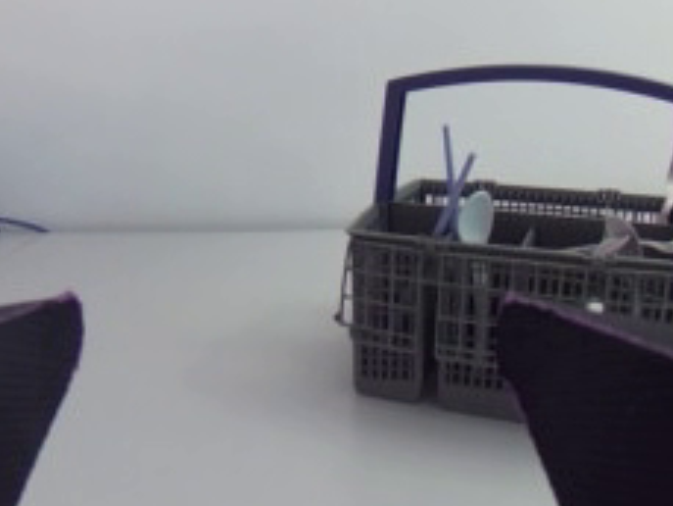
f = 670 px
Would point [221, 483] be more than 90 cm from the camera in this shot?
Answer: no
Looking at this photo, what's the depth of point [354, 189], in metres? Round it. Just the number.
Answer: 0.81
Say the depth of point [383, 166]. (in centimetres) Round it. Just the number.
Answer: 47
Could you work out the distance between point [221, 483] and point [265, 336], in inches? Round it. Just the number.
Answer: 7
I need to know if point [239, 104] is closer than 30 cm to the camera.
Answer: no
